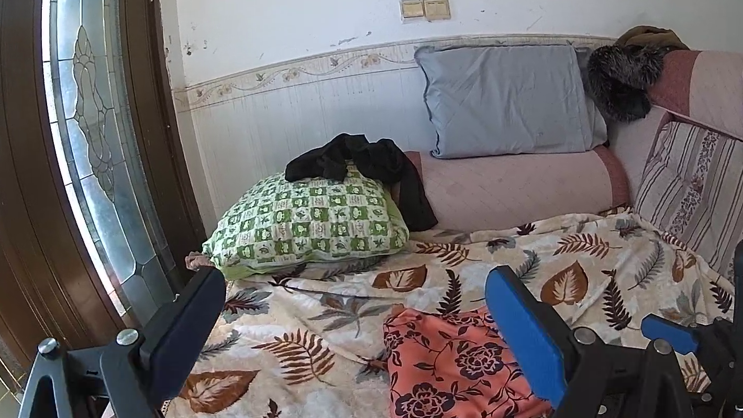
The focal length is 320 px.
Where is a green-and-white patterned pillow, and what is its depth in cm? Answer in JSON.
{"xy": [280, 224], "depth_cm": 77.3}
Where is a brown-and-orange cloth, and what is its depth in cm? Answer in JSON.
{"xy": [457, 383], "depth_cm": 37.8}
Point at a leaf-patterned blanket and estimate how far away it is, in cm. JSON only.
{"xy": [280, 411], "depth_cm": 39.8}
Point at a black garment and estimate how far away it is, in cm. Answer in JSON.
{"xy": [381, 161], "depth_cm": 92.4}
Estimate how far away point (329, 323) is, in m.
0.62
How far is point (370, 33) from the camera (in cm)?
105.7
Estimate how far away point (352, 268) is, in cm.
80.2
